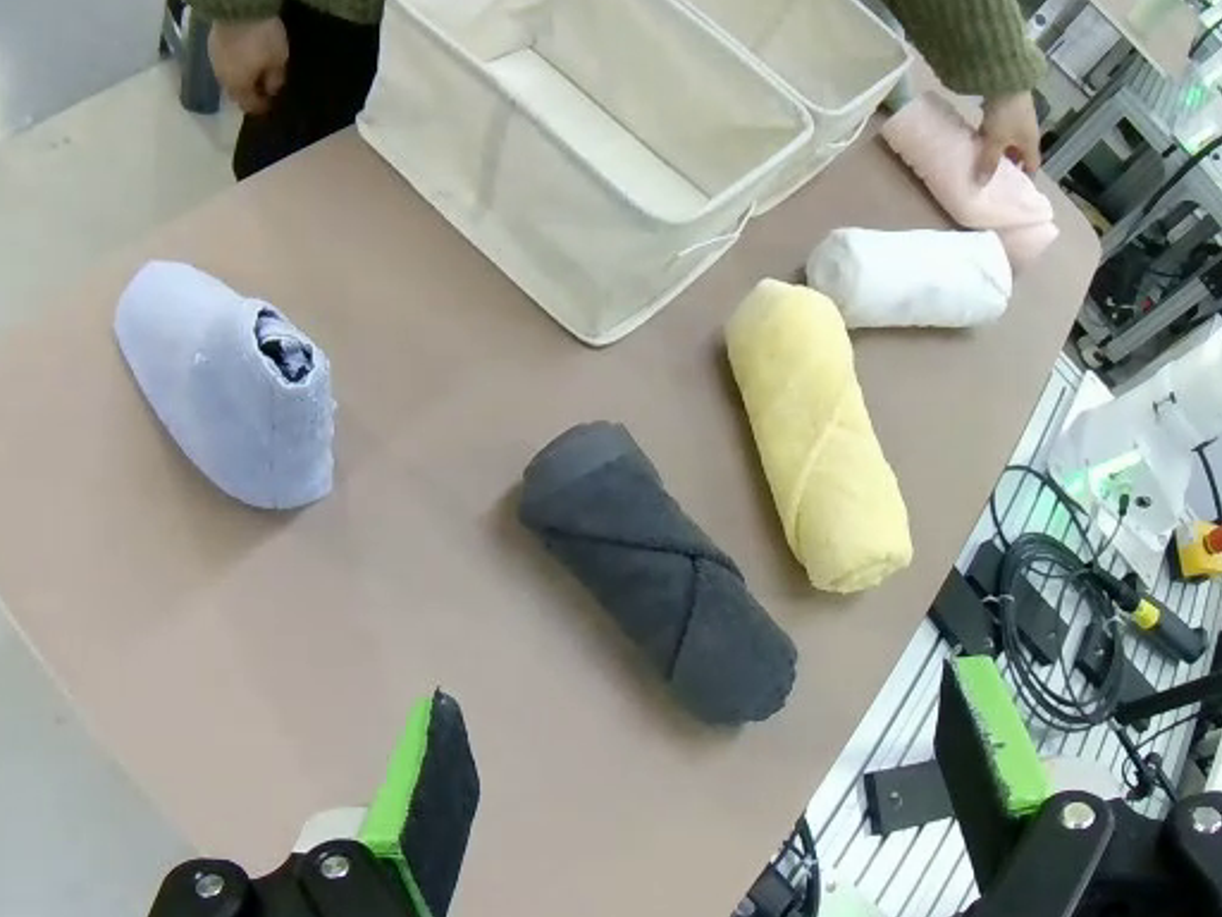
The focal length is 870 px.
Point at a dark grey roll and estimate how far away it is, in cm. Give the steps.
Location: (597, 505)
Edge pixels: (547, 445), (780, 708)
Apparent size = √((780 − 547)² + (708 − 445)²) = 351 px
Physical size ≈ 21.0 cm
Distance from the camera = focal length × physical size / apparent size = 870 × 21.0 / 351 = 52.1 cm
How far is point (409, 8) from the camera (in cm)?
52.4
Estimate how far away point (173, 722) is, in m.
0.423
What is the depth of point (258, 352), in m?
0.336
